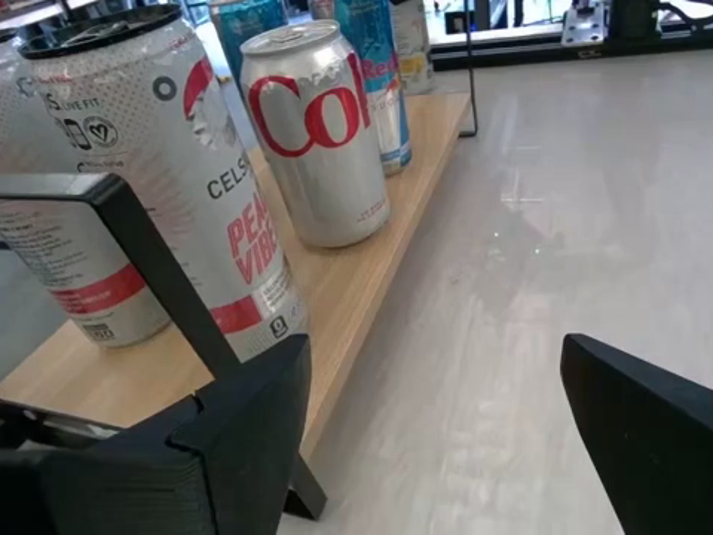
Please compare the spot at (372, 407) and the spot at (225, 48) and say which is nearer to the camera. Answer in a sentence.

The spot at (372, 407) is closer to the camera.

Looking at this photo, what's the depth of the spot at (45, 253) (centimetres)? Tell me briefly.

Estimated at 24.7 centimetres.

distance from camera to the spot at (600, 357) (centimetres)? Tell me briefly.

Depth: 8.7 centimetres.

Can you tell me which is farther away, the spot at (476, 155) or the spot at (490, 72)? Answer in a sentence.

That would be the spot at (490, 72).

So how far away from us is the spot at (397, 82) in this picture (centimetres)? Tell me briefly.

Looks like 34.3 centimetres.

